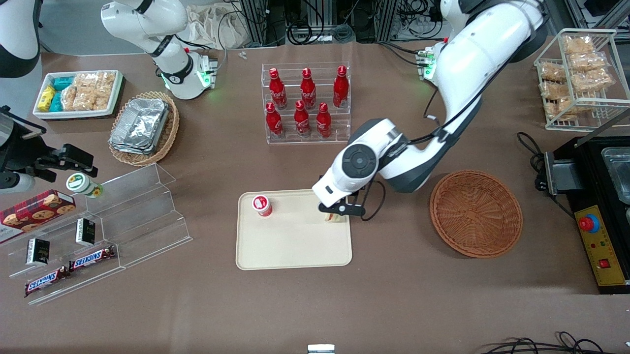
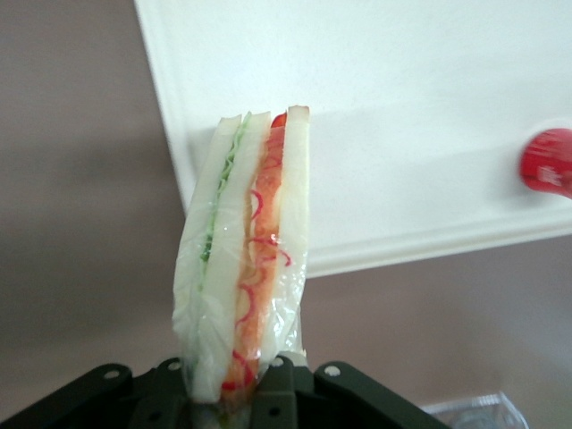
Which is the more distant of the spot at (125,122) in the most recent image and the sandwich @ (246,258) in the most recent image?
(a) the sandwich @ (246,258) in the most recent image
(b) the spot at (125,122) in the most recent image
b
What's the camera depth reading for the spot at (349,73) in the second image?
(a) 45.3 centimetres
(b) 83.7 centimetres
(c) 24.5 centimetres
c
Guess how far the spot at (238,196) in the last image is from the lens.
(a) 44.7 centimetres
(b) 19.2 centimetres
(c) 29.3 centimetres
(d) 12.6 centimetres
d
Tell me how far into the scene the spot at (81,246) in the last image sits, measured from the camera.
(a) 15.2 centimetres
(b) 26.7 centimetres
b
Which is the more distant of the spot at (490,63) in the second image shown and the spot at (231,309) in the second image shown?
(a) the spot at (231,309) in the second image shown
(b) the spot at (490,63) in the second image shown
b
